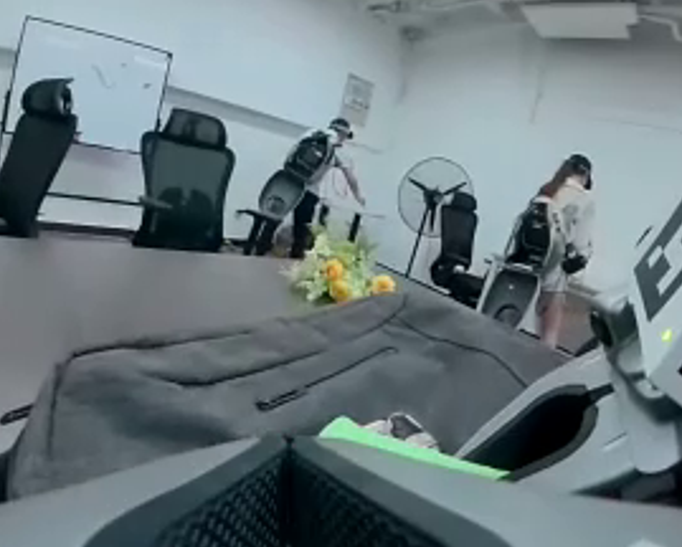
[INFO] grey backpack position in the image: x=204, y=376
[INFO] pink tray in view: false
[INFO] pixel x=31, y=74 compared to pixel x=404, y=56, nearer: pixel x=31, y=74
